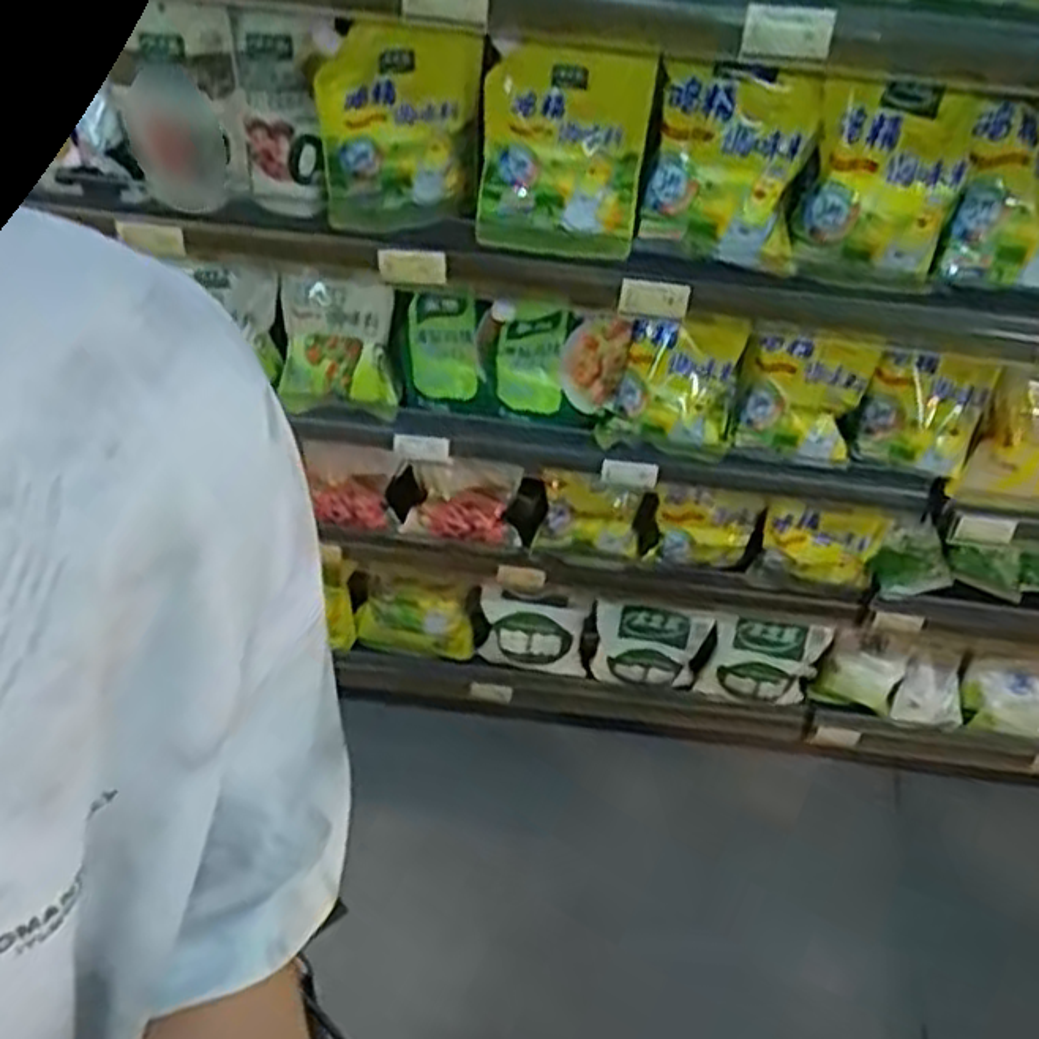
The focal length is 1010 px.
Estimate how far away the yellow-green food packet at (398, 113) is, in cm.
90.0
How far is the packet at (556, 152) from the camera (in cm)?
92.4
